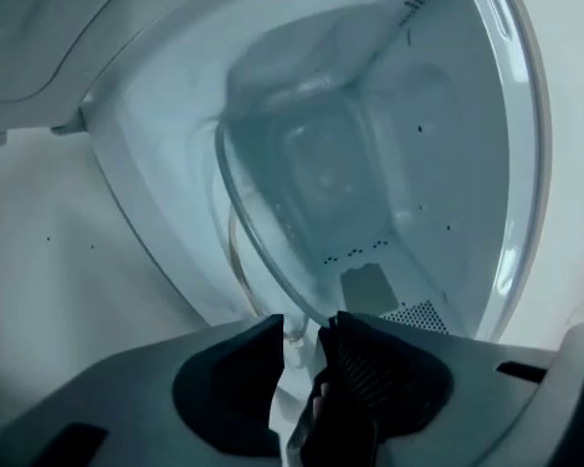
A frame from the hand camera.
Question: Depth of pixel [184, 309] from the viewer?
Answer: 143 mm

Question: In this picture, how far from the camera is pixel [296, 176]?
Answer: 314 mm

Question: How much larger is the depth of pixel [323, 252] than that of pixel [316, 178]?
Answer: 58 mm

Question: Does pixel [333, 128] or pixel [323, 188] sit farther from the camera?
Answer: Pixel [323, 188]

